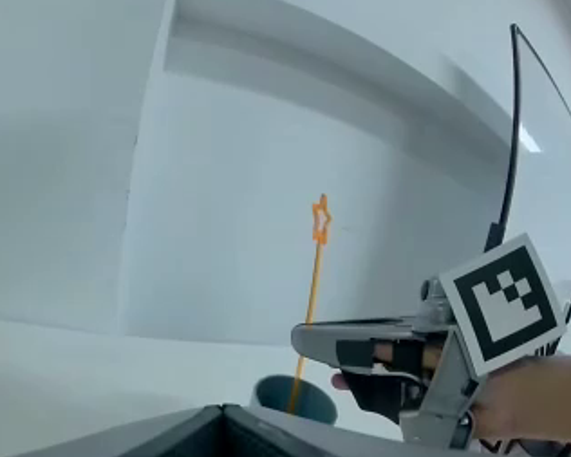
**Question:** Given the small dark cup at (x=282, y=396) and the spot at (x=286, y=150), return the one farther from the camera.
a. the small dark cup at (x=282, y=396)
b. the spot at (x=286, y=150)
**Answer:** b. the spot at (x=286, y=150)

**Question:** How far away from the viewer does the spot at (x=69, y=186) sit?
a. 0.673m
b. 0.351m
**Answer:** b. 0.351m

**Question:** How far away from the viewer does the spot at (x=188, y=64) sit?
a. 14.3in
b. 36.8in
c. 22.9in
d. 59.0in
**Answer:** c. 22.9in

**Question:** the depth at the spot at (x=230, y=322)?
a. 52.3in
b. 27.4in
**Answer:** b. 27.4in

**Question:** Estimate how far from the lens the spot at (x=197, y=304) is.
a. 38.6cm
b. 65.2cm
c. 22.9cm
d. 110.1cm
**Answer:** b. 65.2cm

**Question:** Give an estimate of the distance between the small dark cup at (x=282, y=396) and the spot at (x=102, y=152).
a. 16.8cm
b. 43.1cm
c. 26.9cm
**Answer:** b. 43.1cm

